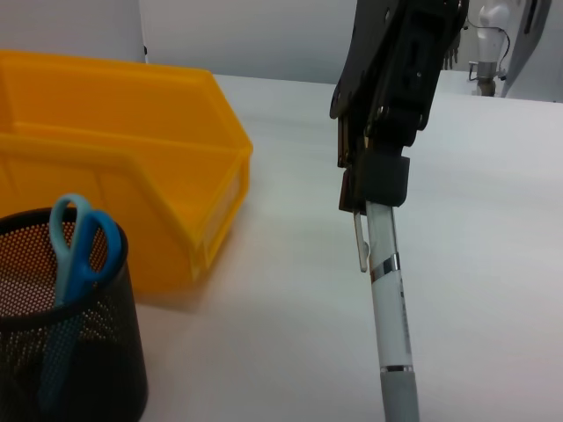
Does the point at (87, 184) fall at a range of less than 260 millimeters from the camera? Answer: No.
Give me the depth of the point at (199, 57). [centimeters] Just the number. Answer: 80.1
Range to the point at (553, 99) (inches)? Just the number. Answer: 75.0
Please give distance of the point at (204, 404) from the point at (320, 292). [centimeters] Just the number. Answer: 12.0
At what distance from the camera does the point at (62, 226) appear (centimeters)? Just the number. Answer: 28.2
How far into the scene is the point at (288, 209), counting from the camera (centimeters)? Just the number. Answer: 47.5
